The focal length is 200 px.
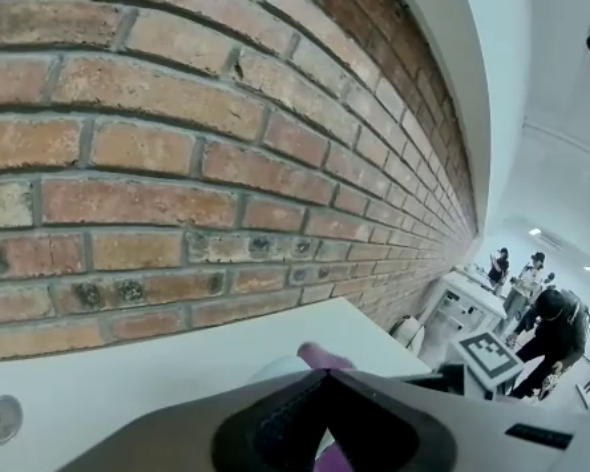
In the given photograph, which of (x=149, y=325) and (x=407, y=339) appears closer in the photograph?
(x=149, y=325)

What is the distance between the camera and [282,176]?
1.010 feet

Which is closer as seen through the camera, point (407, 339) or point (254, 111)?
point (254, 111)

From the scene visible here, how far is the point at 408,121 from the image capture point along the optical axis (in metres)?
0.428

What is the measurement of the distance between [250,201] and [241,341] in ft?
0.773

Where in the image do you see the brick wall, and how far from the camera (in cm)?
(168, 176), 21.8 cm

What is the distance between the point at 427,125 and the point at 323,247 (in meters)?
0.469

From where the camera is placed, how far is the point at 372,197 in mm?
466

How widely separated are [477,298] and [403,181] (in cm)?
157.1

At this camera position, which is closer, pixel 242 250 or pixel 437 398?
pixel 437 398

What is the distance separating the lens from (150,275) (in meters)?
0.241

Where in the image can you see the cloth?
(322, 355)

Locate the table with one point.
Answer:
[140,380]

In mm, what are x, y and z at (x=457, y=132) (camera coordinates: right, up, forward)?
(611, 439, 619)

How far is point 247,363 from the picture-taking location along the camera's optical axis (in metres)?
0.283

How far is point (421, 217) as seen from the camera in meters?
0.724

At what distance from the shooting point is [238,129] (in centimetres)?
24.5

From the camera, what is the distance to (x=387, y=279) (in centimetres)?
76.5

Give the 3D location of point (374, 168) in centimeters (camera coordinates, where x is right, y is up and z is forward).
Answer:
(17.1, 15.6, 42.5)

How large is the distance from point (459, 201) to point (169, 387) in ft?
4.912
